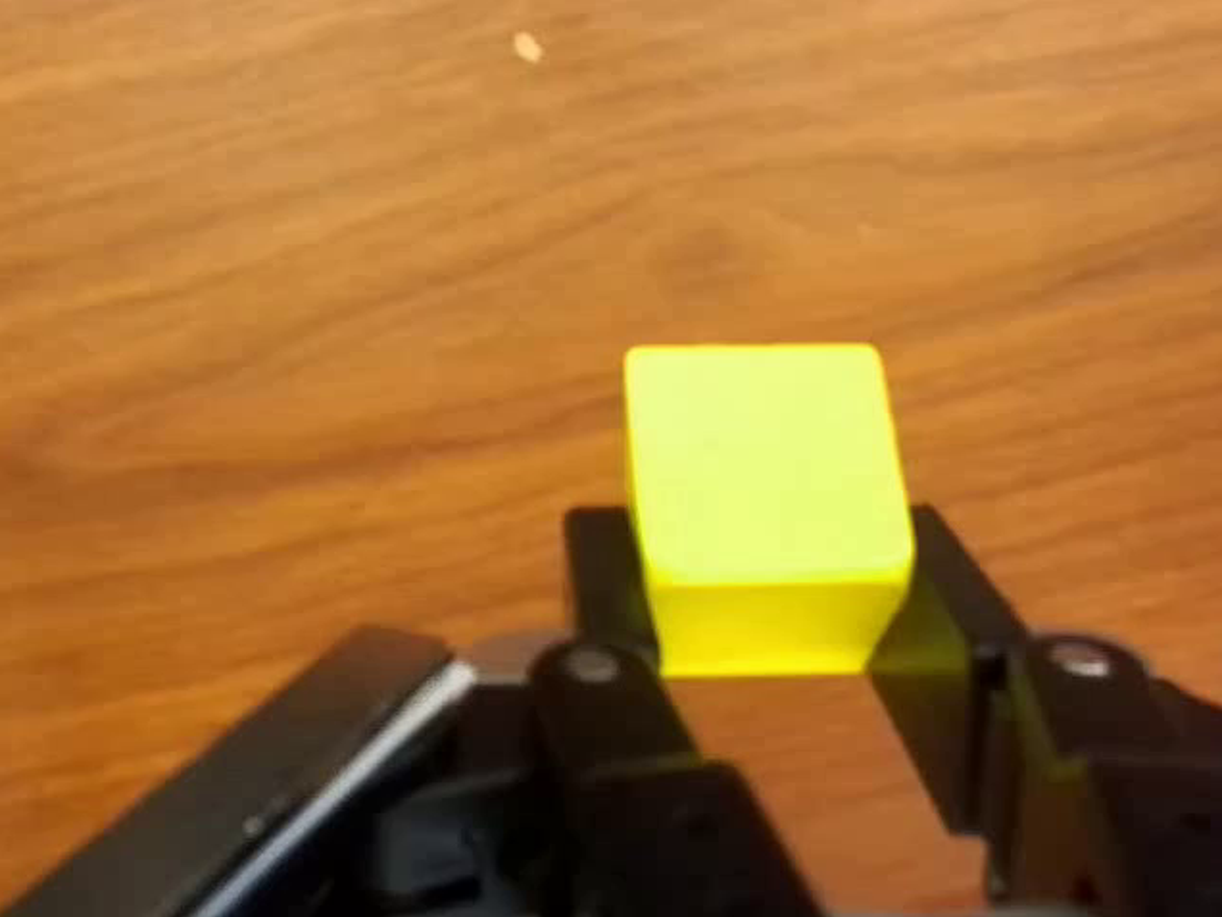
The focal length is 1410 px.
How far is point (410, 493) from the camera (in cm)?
27.4
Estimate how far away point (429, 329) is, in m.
0.27
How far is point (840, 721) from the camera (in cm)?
27.5
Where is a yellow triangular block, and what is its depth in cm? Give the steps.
Position in the image: (767, 460)
Edges: (765, 344), (775, 677)
Size in pixels = sqrt((775 - 765)**2 + (677 - 344)**2) = 333 px
Real size ~ 3.9 cm
Distance = focal length * real size / size in pixels = 1410 * 3.9 / 333 = 16.5 cm
